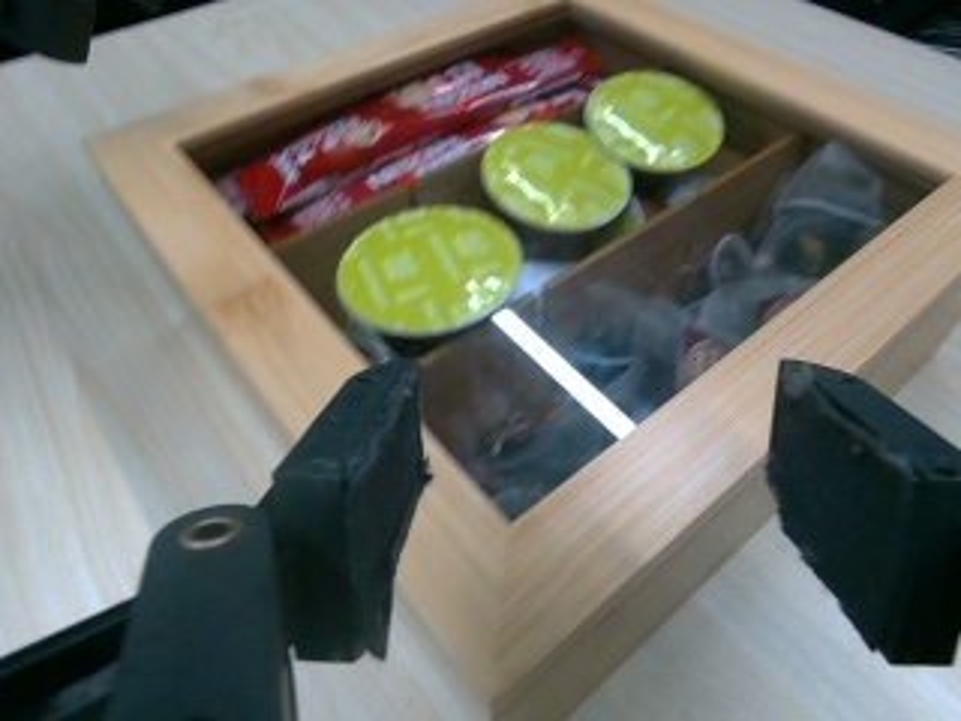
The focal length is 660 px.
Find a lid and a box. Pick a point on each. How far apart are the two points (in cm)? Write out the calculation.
Lid: pixel (430, 262), depth ≈ 18.8 cm
Box: pixel (542, 593), depth ≈ 12.2 cm
Difference in the image plane ≈ 7.8 cm
Depth difference = 18.8 - 12.2 = 6.6 cm
Straight-line distance = sqrt(difference in the image plane^2 + depth difference^2) = sqrt(7.8^2 + 6.6^2) = 10.2 cm
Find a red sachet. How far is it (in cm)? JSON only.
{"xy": [482, 85], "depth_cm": 25.5}
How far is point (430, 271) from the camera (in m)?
0.185
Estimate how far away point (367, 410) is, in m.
0.082
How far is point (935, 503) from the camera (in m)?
0.066
